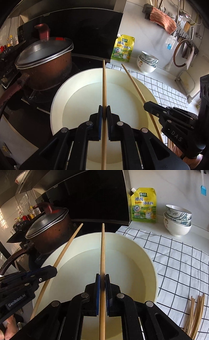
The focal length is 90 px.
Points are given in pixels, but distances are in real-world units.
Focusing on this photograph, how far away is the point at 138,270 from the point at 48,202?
0.800m

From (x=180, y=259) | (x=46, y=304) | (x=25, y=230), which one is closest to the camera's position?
(x=46, y=304)

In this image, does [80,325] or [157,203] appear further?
[157,203]

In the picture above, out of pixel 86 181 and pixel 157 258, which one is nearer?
pixel 157 258

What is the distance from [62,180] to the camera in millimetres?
377

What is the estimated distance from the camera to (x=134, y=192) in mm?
346

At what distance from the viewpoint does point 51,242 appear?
0.854ft

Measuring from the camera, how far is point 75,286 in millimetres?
227

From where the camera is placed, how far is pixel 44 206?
0.281m

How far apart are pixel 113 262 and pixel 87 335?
19.7cm

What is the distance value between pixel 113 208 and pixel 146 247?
0.248 meters

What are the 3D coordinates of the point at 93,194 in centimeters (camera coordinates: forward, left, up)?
(38.9, 5.3, 29.9)

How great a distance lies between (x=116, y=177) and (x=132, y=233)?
0.800 ft

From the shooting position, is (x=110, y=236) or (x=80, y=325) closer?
(x=80, y=325)

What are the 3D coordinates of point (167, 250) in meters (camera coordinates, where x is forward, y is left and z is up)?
(0.267, -0.214, 0.014)

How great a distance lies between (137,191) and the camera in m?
0.341

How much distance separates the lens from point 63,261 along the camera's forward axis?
285 millimetres

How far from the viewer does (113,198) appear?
1.198ft

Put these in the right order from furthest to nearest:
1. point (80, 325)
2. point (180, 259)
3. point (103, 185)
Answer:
point (103, 185) → point (180, 259) → point (80, 325)

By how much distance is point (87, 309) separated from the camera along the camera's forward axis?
0.066 m

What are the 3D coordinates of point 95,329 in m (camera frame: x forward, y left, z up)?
(0.146, 0.016, -0.151)

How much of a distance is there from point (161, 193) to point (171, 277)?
0.356 meters

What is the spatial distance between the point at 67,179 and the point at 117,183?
302 mm
